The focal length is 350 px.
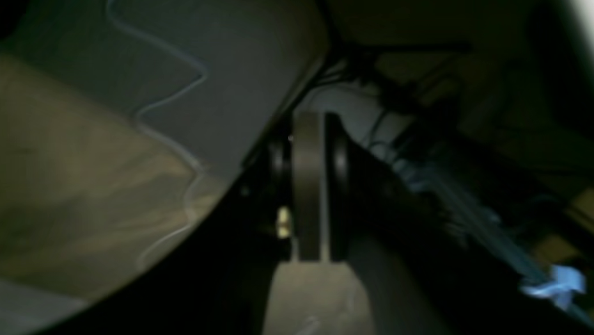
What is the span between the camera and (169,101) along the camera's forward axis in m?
0.679

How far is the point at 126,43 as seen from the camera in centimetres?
61.1

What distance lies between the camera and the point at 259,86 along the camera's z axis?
70.5 cm

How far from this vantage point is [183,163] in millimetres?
757

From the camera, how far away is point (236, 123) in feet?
2.419

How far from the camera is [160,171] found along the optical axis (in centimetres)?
75.5

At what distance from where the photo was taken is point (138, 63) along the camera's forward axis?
2.070ft

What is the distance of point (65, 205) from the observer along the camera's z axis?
0.744 m
